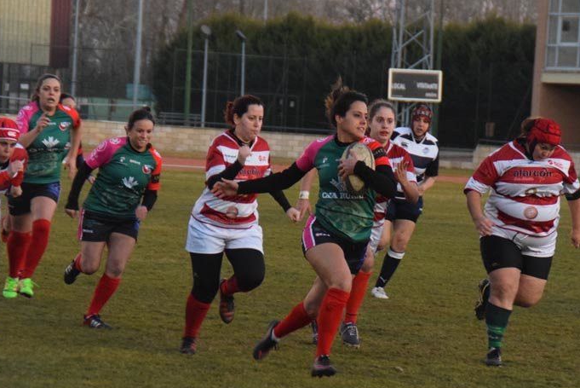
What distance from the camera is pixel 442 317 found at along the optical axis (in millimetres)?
18706

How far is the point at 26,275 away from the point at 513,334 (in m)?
4.40

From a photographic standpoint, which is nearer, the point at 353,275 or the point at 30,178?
the point at 353,275

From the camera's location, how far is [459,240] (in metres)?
31.5

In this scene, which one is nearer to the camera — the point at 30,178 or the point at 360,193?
the point at 360,193

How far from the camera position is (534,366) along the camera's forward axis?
1511 cm

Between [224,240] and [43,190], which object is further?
[43,190]

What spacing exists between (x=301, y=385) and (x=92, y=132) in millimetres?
65597

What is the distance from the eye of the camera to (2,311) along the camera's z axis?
17434mm

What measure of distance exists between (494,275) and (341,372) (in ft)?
5.33

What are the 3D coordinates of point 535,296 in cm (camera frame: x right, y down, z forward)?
(175, 73, 1548)

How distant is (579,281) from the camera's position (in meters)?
24.1

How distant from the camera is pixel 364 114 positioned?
13633 mm

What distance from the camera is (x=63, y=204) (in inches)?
1465

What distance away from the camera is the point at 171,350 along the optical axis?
15132 mm

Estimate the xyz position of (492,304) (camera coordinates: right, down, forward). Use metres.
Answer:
(1.42, 0.77, 15.22)

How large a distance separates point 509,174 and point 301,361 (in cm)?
196

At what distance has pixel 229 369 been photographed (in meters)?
14.1

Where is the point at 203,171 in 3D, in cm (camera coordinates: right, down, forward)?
(-240, -61, 5984)

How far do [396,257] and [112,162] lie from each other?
483 cm

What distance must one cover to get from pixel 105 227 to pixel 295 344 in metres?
1.82
